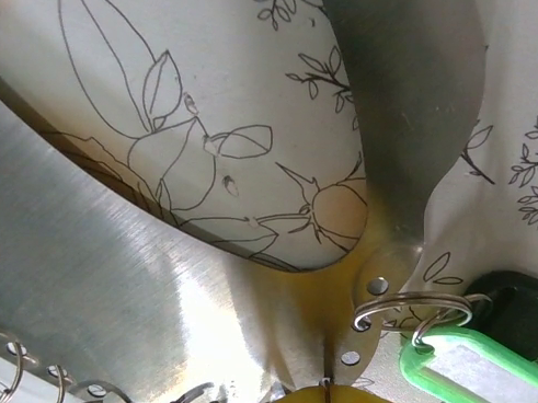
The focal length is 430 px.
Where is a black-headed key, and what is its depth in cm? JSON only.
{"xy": [529, 312], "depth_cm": 8.7}
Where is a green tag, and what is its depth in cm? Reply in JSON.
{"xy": [489, 382], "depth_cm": 9.5}
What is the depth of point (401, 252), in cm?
8.4
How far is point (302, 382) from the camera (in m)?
0.100
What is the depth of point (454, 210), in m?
0.080
